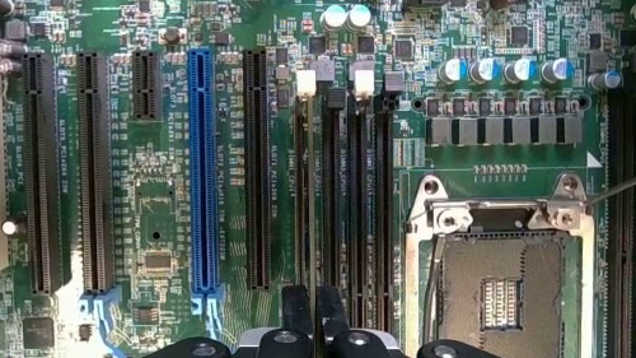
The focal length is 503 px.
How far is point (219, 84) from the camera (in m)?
0.20
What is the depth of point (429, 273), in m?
0.20
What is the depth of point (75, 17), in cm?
19.3
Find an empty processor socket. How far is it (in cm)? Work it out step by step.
Pixel: (497, 297)
Edges: (437, 299), (560, 302)
Apparent size = √((560 − 437)² + (302 − 299)²) = 123 px
Real size ≈ 5.0 cm
Distance = focal length × real size / apparent size = 503 × 5.0 / 123 = 20.4 cm
